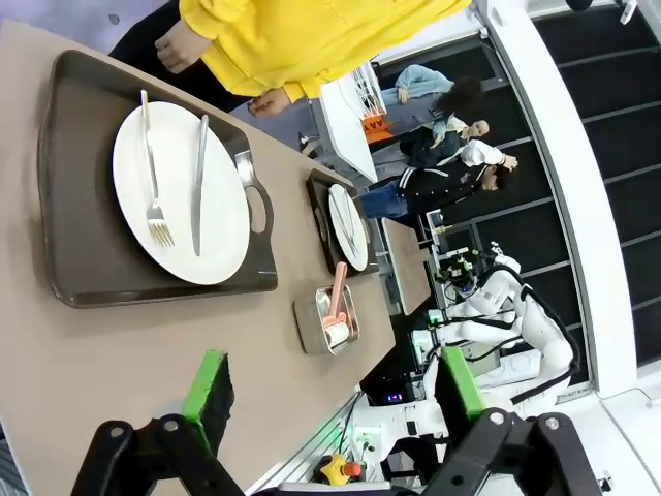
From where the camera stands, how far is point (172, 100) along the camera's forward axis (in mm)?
473

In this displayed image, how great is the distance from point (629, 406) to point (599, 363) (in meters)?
0.701

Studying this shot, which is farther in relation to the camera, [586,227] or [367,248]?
[586,227]

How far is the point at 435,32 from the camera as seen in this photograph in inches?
151.05

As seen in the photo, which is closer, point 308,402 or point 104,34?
point 308,402

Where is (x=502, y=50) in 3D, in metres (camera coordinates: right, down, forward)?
(2.047, -2.398, 3.651)

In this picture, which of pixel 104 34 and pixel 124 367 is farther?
pixel 104 34

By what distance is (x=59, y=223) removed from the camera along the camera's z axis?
0.294m

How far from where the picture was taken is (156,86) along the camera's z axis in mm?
445

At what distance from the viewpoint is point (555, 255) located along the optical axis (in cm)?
389.7

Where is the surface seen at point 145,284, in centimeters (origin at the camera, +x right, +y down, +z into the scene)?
(-20.2, 3.4, 37.9)

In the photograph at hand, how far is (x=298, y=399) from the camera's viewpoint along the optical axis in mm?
609

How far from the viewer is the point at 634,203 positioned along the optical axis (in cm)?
320.6

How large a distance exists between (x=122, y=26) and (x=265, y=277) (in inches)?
67.90

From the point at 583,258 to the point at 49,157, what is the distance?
443.7 cm

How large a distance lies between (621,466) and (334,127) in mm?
3309

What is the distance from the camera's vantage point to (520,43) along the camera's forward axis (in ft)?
11.543

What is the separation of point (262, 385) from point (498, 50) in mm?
4648

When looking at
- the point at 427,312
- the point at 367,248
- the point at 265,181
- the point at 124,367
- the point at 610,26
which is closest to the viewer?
the point at 124,367

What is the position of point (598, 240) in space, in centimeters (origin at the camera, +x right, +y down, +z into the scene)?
(297.7, -14.7, 340.3)

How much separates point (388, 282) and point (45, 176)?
197.0 centimetres

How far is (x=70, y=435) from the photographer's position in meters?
0.245

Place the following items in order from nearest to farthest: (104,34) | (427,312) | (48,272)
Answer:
(48,272), (104,34), (427,312)
